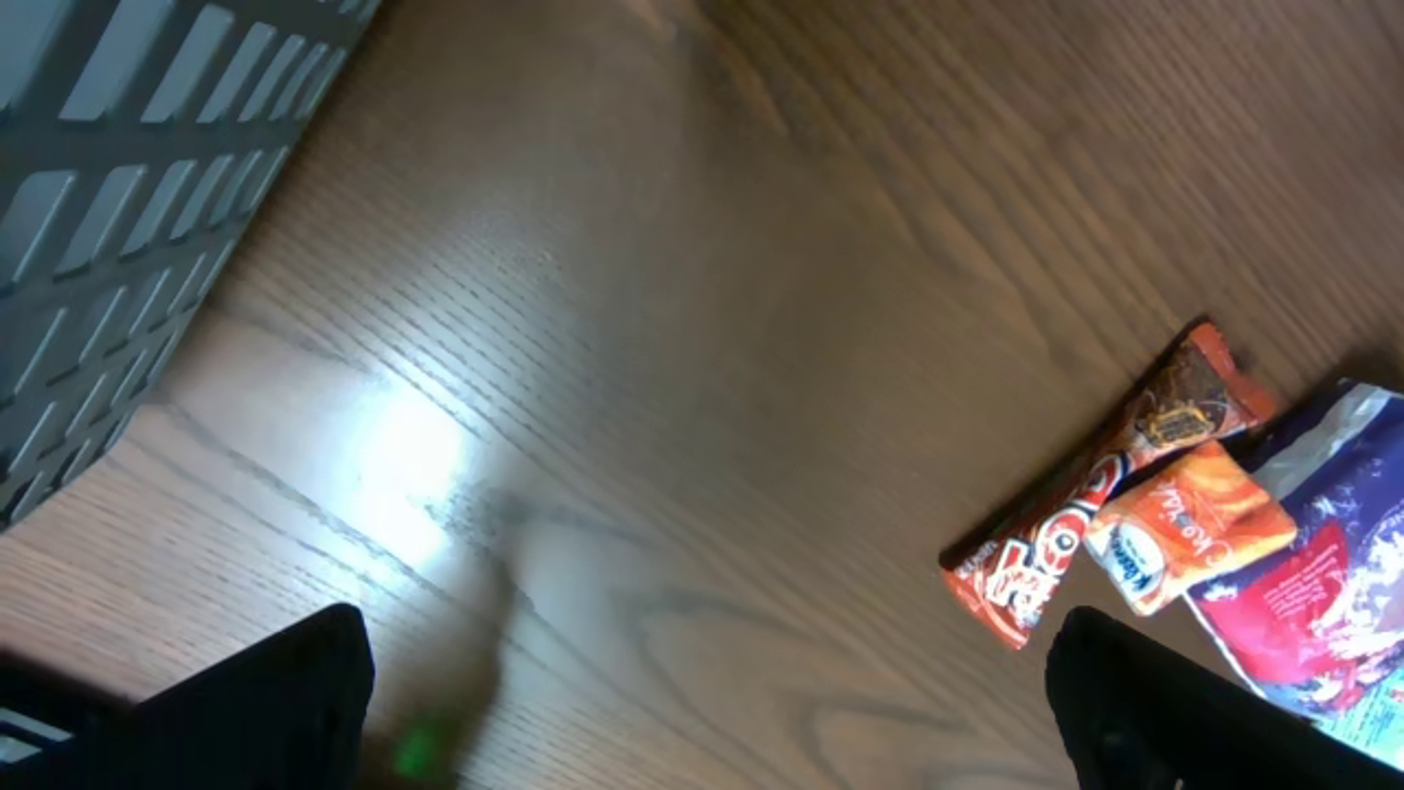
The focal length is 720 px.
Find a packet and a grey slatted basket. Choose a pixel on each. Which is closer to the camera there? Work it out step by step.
Packet: pixel (1192, 402), depth ≈ 32.4 cm
Grey slatted basket: pixel (163, 91), depth ≈ 13.6 cm
Comparison: 13.6 < 32.4
Answer: grey slatted basket
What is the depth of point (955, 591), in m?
0.358
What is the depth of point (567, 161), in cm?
28.6
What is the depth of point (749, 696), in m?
0.375
